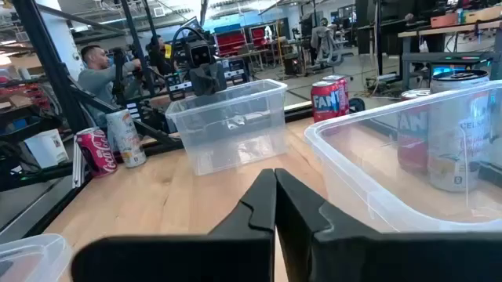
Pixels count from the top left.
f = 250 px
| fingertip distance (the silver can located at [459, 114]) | 0.31 m |
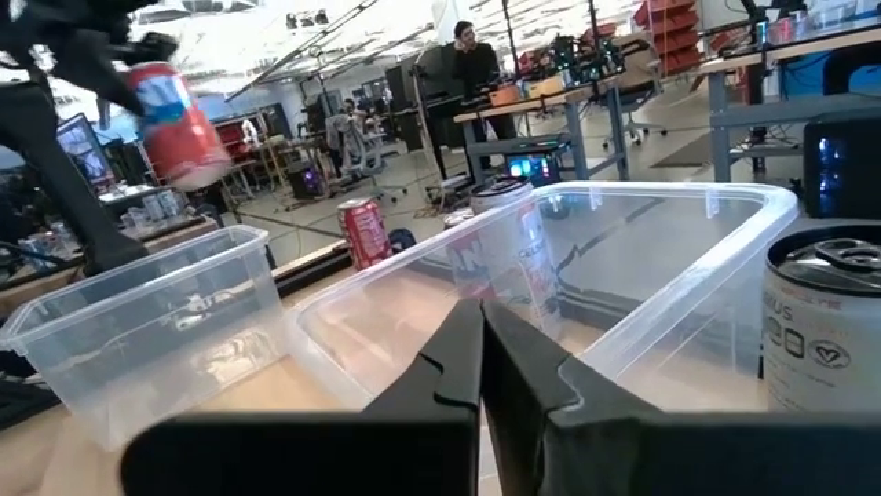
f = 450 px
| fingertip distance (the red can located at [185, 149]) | 0.45 m |
